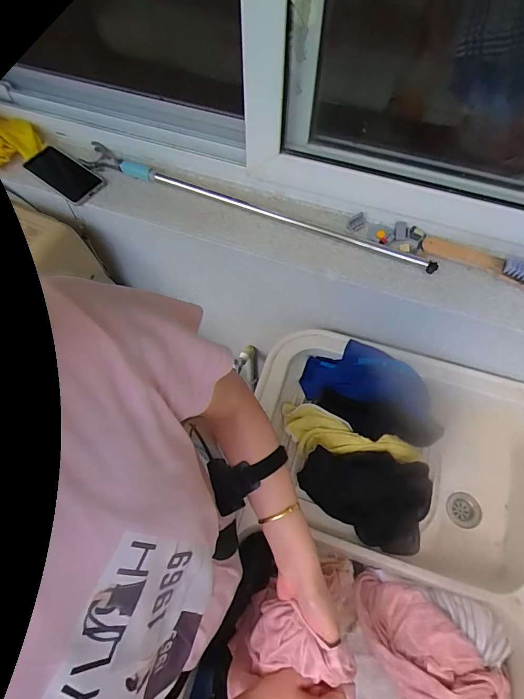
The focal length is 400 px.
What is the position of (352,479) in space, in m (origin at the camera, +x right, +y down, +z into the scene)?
(0.151, 0.218, 0.670)

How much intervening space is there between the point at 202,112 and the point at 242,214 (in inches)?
7.57

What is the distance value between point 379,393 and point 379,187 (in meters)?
0.353

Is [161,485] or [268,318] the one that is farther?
[268,318]

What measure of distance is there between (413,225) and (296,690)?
70.0 cm

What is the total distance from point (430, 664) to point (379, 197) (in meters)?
0.751

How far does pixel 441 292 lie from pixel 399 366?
0.508 ft

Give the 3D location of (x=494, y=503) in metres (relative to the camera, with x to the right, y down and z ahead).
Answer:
(0.429, 0.284, 0.737)

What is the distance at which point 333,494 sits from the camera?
2.247ft

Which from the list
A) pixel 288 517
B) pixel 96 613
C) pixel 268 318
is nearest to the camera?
pixel 96 613

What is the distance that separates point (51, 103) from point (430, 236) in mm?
764

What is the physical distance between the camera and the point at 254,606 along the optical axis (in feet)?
2.128

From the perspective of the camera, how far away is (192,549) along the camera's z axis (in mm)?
331

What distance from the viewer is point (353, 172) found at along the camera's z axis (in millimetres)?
647

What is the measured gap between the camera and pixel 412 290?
673 millimetres

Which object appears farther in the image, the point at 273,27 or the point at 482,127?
the point at 482,127

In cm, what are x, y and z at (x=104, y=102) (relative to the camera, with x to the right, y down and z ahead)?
(-29.6, -46.6, 75.5)

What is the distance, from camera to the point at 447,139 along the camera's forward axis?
1.491 metres

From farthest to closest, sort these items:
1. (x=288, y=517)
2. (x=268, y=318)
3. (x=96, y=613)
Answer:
(x=268, y=318) > (x=288, y=517) > (x=96, y=613)

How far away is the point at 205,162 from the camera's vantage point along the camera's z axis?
2.426 ft

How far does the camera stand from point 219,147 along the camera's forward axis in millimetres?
732

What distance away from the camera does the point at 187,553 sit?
1.070 feet
